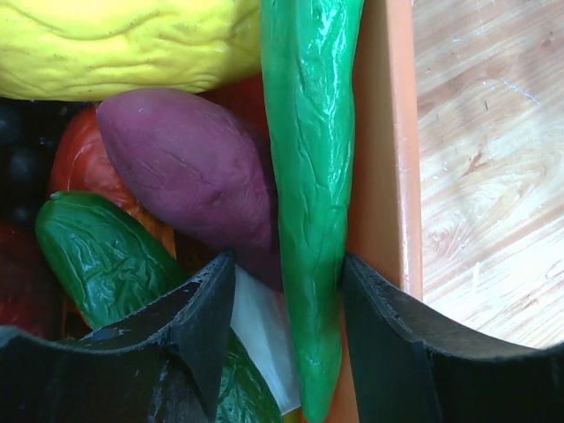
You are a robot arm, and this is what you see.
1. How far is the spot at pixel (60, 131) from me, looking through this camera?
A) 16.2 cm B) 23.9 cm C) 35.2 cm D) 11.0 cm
A
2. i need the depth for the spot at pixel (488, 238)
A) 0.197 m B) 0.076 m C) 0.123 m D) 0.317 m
D
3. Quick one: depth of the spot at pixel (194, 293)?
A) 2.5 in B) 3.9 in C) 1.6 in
B
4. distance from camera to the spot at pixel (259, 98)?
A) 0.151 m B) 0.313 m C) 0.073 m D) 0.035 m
A
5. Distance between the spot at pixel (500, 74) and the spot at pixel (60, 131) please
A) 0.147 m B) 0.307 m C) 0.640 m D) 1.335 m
B
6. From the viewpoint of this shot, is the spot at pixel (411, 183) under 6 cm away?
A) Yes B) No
B
